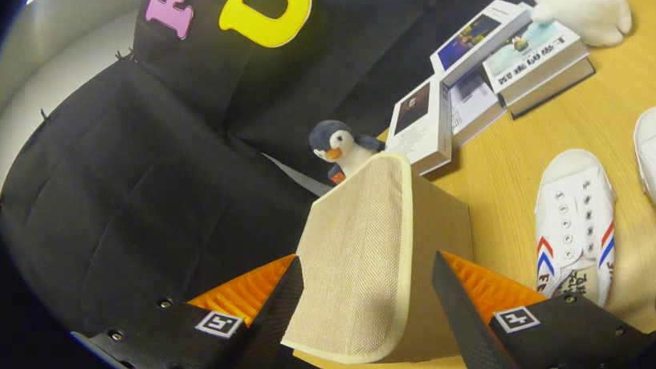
**How much farther off is point (193,50) than point (193,8)? Roughly is fine. Don't use digits.**
sixteen centimetres

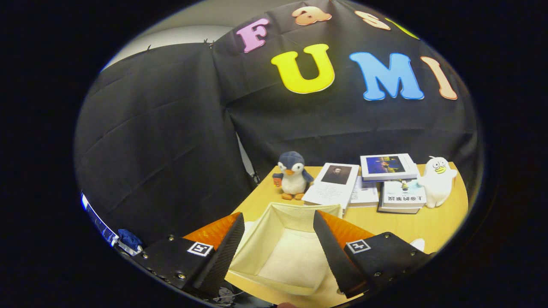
**How much farther off is point (346,197) than the cream fabric storage box near (274,222)? Roughly is fine. Don't use digits.**
six centimetres

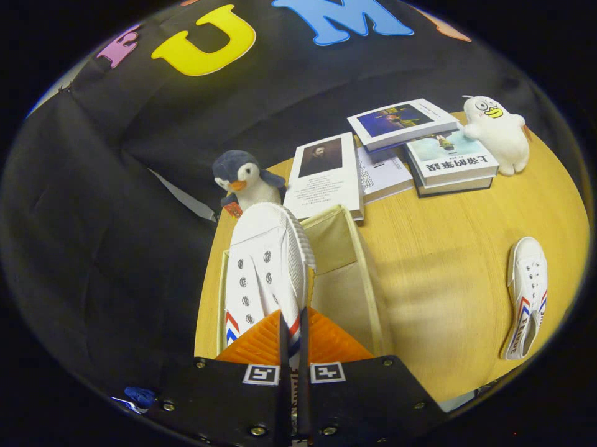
**How much farther off is point (420,139) than the round wooden table near (449,261)? Roughly is fine. Don't use digits.**
eight centimetres

